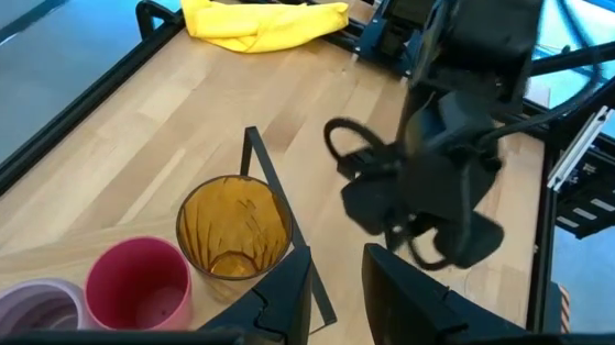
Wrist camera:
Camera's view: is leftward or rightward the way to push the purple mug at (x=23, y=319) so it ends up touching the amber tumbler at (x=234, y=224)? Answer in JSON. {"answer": "rightward"}
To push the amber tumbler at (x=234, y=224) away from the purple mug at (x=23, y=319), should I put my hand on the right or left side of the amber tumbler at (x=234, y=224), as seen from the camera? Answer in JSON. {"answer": "left"}
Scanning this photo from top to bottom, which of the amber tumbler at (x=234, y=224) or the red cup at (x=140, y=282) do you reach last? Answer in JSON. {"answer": "the red cup"}
